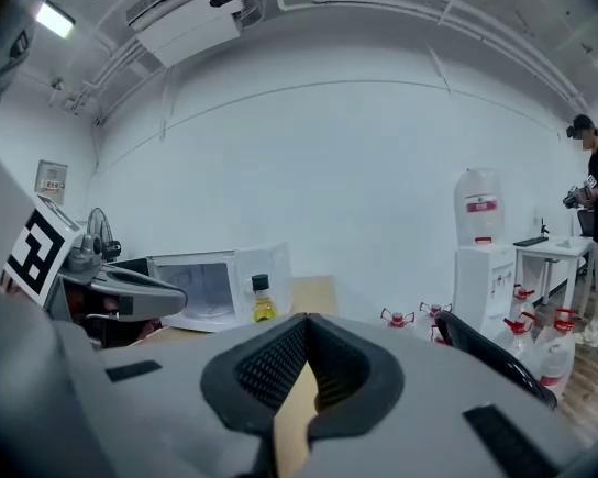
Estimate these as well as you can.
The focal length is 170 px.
Let me know whether the surface at <192, 309> is farther from the camera than 30 cm.
A: No B: Yes

B

Let me know whether the surface at <342, 97> is farther from the camera than 38 cm.
A: Yes B: No

A

Let me know whether the surface at <186, 279> is farther from the camera than 30 cm.
A: Yes B: No

A

